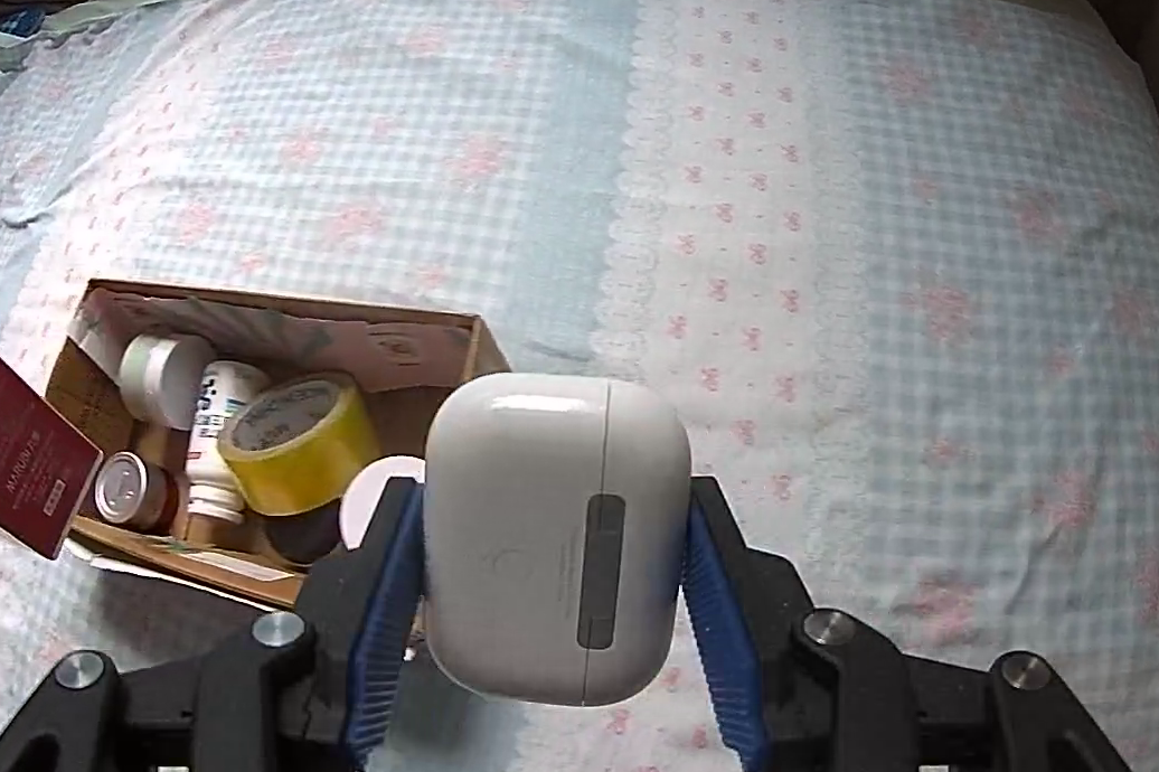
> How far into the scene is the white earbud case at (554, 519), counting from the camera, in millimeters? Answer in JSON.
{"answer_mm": 100}
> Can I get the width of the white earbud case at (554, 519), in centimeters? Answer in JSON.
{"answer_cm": 4.0}
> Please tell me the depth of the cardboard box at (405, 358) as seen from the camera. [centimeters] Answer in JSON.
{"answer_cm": 40.6}
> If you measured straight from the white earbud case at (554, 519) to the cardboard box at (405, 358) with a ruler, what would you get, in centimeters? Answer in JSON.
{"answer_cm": 31.7}
